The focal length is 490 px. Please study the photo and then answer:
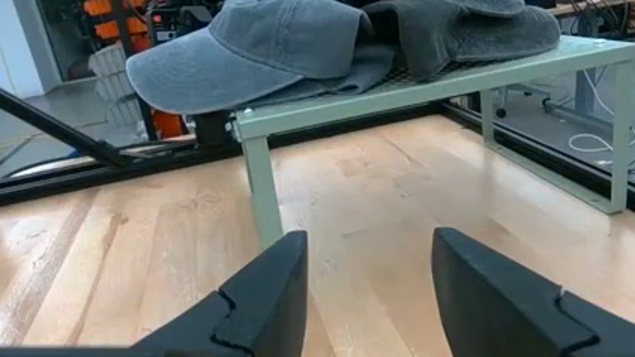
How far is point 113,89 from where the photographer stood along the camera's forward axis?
3077mm

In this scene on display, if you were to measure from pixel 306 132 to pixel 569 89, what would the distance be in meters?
3.735

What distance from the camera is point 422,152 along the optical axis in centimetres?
65.4

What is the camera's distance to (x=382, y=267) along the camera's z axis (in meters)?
0.411

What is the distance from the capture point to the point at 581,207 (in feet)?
1.497

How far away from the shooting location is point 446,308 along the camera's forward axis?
0.312 feet

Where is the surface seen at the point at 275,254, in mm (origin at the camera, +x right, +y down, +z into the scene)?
(-8, 14, 89)

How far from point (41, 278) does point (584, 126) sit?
3420 millimetres

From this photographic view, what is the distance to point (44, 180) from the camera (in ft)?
2.427

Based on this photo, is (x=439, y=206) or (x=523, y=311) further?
(x=439, y=206)

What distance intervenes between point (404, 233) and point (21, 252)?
427 millimetres

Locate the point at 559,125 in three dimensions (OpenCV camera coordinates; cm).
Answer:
(166.4, -36.7, 328.5)

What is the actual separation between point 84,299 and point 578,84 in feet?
11.715

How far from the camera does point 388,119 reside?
2.664ft

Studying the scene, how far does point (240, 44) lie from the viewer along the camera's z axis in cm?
36.9

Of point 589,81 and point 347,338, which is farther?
point 589,81

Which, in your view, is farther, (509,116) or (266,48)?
(509,116)

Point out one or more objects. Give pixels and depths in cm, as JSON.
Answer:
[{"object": "caps", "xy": [335, 20], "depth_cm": 34.1}]
